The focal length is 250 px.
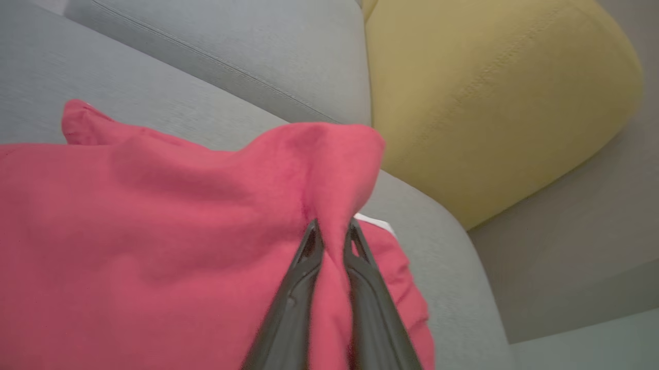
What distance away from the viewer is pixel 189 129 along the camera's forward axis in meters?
0.23

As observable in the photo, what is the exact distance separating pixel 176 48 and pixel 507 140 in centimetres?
54.2

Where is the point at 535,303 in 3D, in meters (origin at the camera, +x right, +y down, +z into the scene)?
(0.378, 0.182, 0.454)

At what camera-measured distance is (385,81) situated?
2.051 ft

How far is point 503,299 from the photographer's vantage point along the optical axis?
0.50m

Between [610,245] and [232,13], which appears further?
[232,13]

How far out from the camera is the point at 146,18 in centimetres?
37.1

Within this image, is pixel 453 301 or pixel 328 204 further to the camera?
pixel 453 301

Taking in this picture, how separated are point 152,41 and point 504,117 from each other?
0.55m

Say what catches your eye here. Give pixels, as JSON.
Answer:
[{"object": "garment", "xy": [154, 226]}]

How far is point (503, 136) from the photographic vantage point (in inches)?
15.83

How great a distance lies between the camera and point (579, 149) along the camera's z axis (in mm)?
406

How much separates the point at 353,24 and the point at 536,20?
0.73 metres

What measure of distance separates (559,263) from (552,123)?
24.9cm

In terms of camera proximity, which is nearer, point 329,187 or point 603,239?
point 329,187

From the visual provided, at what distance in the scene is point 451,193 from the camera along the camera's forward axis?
1.626 feet

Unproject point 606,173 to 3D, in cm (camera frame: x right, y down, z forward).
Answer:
(48.3, -5.6, 42.2)

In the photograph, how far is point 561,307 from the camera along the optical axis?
0.42m
